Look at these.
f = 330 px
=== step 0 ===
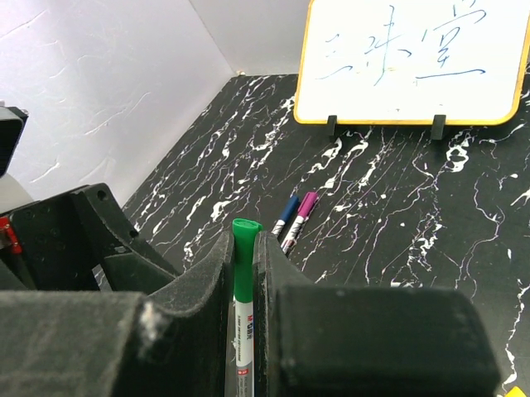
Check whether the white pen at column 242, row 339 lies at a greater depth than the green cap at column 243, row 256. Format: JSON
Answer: {"answer": true}
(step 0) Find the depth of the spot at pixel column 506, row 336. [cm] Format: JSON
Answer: {"answer_cm": 26.8}
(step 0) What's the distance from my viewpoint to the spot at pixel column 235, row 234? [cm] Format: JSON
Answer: {"answer_cm": 14.2}
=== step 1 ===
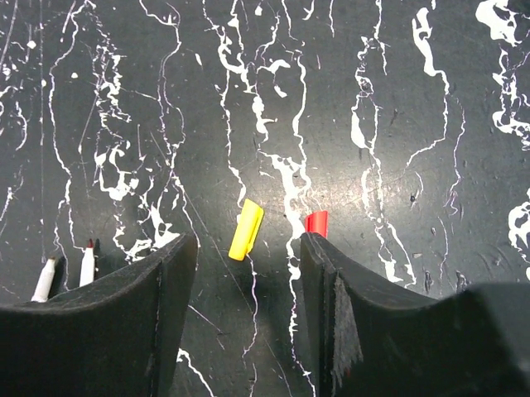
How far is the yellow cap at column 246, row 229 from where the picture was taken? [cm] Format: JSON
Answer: {"answer_cm": 22.3}
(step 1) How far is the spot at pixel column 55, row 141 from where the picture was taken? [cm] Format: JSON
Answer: {"answer_cm": 25.4}
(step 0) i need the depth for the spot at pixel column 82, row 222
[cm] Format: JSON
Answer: {"answer_cm": 20.1}
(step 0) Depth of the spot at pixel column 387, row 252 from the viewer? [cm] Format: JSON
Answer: {"answer_cm": 35.9}
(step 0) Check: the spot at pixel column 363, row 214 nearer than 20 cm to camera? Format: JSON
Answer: {"answer": false}
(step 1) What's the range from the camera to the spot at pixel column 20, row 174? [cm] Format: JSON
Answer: {"answer_cm": 25.4}
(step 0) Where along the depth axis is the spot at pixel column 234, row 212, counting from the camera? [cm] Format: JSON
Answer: {"answer_cm": 51.2}
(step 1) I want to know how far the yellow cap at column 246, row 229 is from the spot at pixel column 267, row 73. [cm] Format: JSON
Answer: {"answer_cm": 11.8}
